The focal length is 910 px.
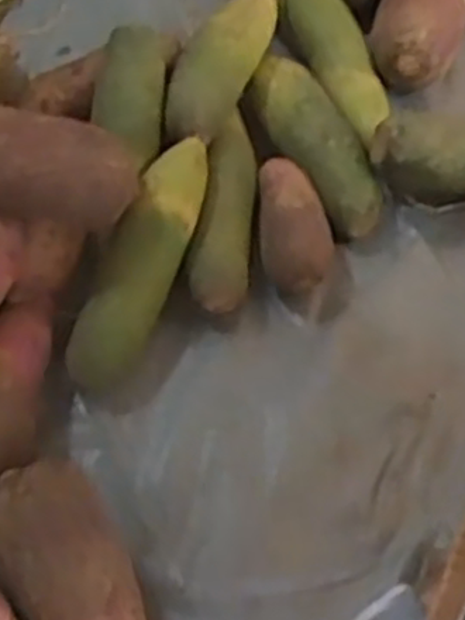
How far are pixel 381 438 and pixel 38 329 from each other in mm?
253

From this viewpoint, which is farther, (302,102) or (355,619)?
(302,102)

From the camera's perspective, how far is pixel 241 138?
73.6 cm

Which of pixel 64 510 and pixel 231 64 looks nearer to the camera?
pixel 64 510

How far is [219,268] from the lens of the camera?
2.198 feet

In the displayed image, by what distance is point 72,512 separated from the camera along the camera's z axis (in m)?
0.543

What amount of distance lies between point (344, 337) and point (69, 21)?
38.3 cm

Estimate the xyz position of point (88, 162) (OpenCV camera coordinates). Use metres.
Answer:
(-0.096, -0.098, 0.605)

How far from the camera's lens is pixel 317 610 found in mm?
582

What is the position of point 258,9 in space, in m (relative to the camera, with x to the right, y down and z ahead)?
(0.021, -0.246, 0.741)

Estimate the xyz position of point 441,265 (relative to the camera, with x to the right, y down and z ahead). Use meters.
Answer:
(0.167, -0.035, 0.727)

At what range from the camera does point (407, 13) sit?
2.460 feet

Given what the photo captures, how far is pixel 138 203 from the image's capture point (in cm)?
64.5

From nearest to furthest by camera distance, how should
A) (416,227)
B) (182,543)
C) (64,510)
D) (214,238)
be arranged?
(64,510) < (182,543) < (214,238) < (416,227)

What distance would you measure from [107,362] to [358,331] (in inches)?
7.48

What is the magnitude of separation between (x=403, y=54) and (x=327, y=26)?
6.8 centimetres

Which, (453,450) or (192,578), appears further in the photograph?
(453,450)

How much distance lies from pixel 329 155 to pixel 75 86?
0.208 m

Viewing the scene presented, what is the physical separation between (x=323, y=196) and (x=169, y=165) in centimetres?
13.1

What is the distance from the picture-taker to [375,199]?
0.698 meters

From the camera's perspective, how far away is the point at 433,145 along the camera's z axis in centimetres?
68.4

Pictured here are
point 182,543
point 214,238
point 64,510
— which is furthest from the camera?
point 214,238

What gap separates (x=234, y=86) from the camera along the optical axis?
2.372 ft
